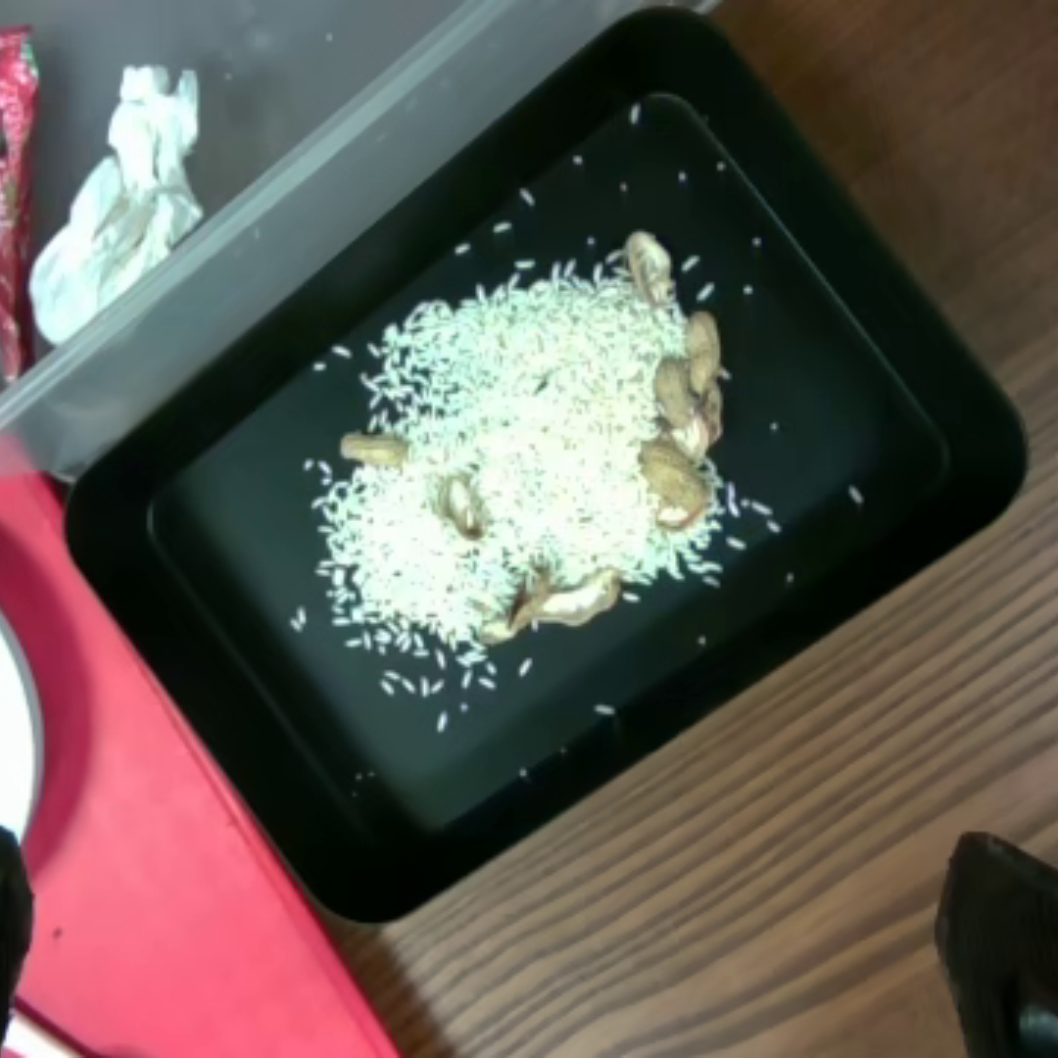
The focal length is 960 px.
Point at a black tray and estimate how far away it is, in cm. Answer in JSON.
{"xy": [389, 803], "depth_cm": 35.3}
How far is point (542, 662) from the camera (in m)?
0.34
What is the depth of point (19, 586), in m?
0.37
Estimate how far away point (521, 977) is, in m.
0.35
